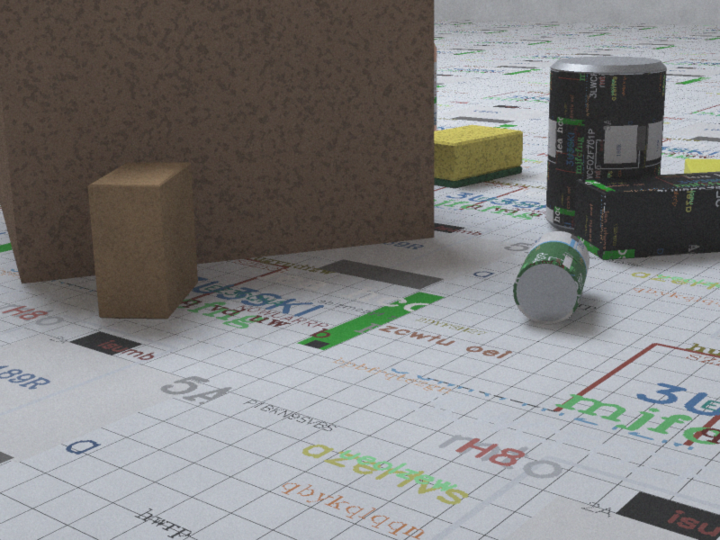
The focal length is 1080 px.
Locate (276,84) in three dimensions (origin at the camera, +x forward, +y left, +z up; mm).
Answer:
(643, 50, 111)

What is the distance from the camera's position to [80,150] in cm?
61.2

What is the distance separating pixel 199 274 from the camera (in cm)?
63.2

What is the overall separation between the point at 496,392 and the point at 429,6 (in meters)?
0.303

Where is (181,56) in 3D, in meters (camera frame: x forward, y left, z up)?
(0.619, 0.103, 0.123)

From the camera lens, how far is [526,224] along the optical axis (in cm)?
73.7

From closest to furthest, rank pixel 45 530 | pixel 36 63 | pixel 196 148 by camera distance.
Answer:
pixel 45 530
pixel 36 63
pixel 196 148

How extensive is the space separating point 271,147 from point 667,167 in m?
0.421

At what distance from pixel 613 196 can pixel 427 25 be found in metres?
0.156

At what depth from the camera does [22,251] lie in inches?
24.20

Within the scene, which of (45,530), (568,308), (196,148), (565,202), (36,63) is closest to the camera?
(45,530)

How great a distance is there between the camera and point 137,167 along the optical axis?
57.9cm

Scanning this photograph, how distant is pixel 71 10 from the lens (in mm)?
591

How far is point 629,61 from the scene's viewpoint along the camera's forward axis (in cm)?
69.2

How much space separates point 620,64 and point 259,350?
31.8 centimetres

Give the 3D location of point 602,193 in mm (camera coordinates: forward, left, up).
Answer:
(638, -144, 46)

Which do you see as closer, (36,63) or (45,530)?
(45,530)

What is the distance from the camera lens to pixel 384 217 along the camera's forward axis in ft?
2.263

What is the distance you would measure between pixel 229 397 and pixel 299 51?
0.266 meters

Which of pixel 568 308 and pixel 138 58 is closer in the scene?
pixel 568 308

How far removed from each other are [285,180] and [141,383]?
22.5 cm

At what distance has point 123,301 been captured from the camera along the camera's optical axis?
0.551 metres
